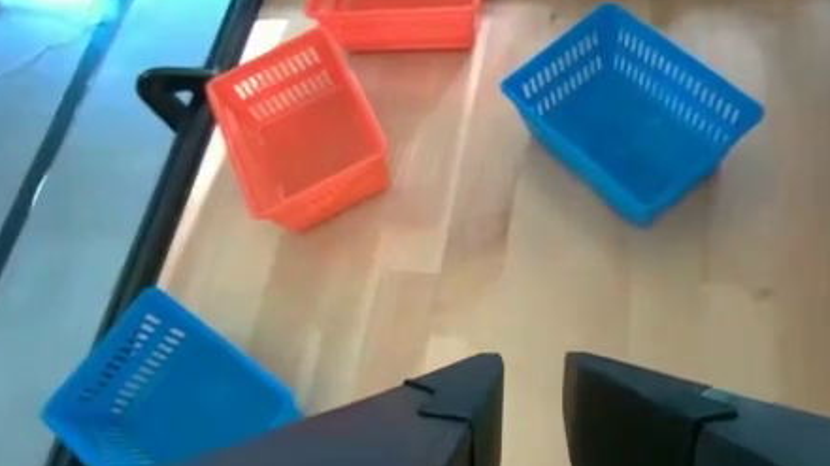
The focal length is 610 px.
<question>How should the jaws travel relative to themselves to get to the blue basket near (629, 110)? Answer in a sentence.</question>
<answer>Getting the fingertips onto the blue basket near (629, 110) requires moving 0.114 meters to the right, 0.017 meters up and 0.423 meters forward.</answer>
